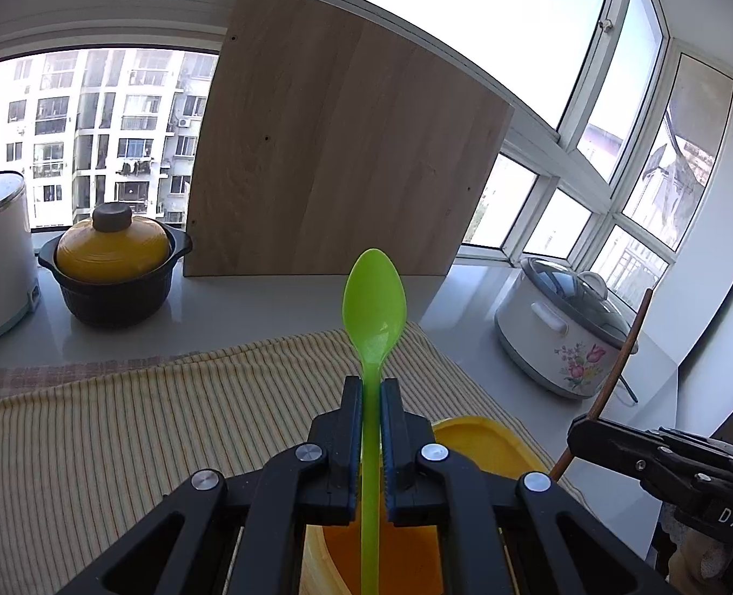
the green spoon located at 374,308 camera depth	5.5 inches
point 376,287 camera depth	5.6 inches
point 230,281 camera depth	17.7 inches
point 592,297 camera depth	18.5 inches
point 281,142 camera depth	15.4 inches
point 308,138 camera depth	16.0 inches
